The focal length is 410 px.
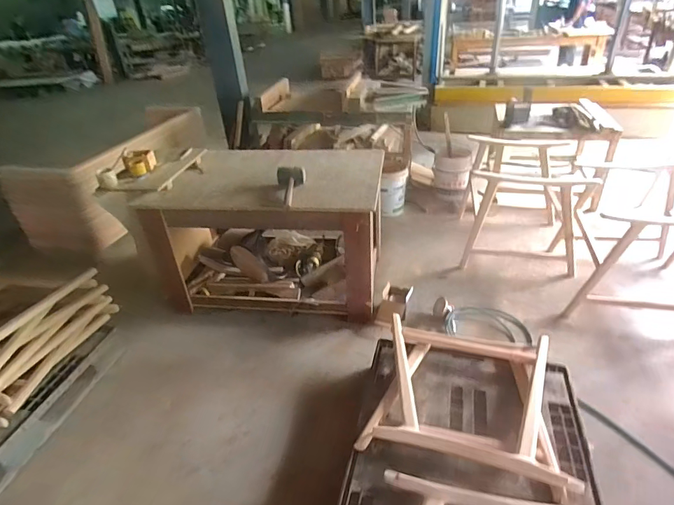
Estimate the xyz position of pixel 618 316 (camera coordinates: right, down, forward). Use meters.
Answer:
(1.418, 0.322, 2.044)

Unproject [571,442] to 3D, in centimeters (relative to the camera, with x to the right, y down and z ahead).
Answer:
(82.0, 66.3, 141.7)

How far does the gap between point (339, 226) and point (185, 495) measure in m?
1.171

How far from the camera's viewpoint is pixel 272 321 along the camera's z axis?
2177mm

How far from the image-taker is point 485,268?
2.440 metres

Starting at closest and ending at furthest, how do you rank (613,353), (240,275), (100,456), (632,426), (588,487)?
(588,487)
(100,456)
(632,426)
(613,353)
(240,275)

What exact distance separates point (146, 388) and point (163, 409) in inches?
5.58

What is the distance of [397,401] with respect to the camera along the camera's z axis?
154.2 cm

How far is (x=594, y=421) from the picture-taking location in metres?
1.678

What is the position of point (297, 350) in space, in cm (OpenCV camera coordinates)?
(-18.7, 46.5, 193.0)

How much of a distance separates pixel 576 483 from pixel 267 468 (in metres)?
1.044

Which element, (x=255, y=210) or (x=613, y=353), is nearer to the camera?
(x=255, y=210)

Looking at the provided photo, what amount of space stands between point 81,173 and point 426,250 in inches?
78.50

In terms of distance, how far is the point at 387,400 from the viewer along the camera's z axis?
5.117 feet

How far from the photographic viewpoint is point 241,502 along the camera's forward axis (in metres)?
1.440

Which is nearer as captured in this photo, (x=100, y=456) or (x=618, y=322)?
(x=100, y=456)

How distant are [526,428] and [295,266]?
1.398 meters

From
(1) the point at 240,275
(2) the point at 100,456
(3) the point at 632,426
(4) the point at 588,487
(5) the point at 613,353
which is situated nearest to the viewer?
(4) the point at 588,487

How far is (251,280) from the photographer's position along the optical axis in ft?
7.214

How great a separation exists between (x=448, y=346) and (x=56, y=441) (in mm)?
1577

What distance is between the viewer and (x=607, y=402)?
1738 millimetres

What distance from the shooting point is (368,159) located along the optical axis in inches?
82.84

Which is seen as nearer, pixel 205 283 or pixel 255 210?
pixel 255 210
